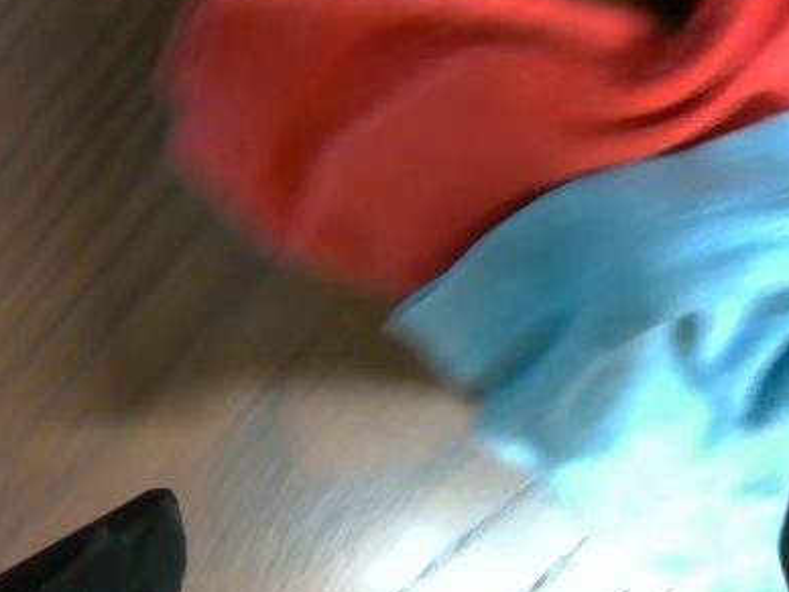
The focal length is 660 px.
**Question:** what sideways direction should the blue shirt seen at (749, 283) move in to be centred in the image horizontally?
**Answer:** left

**Question:** Would a person carrying the blue shirt seen at (749, 283) over to the red shirt seen at (505, 100) have to move it toward the right or the left side of the photo?
**Answer:** left

